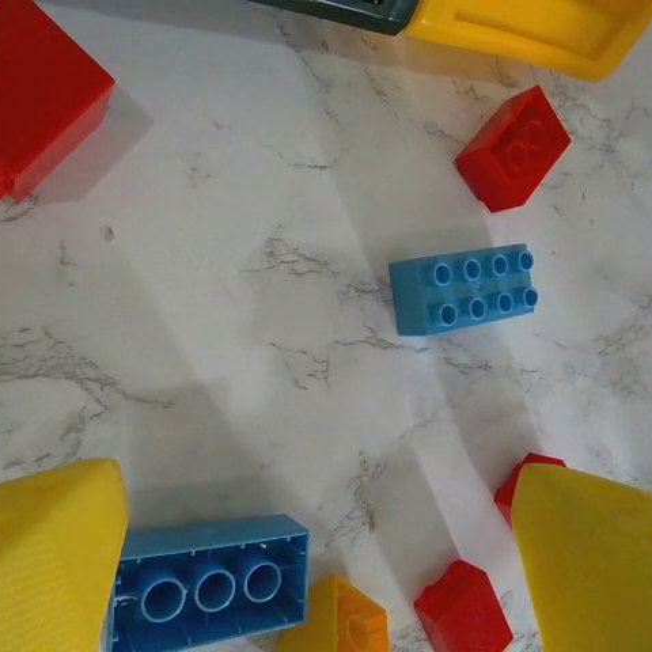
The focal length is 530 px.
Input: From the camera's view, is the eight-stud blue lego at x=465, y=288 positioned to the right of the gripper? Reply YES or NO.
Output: YES.
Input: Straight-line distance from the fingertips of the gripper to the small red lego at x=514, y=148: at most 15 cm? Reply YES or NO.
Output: NO.
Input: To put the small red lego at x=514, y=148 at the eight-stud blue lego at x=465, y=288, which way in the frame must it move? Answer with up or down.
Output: down
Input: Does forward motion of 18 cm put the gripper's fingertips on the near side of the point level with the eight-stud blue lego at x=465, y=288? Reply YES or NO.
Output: NO.
